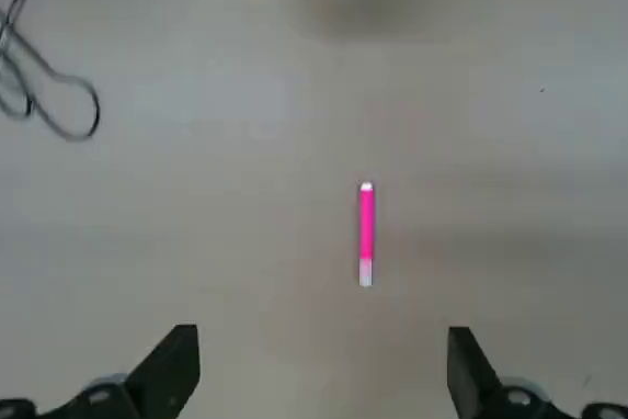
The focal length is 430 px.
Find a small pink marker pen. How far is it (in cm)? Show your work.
Location: (366, 196)
Opposite edges: (367, 182), (367, 286)
Apparent size = 286 - 182 = 104 px
True size ~ 13.5 cm
Depth = focal length * true size / apparent size = 430 * 13.5 / 104 = 55.8 cm
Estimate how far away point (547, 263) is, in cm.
55.2
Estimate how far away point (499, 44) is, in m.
0.516
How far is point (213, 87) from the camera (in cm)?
53.4
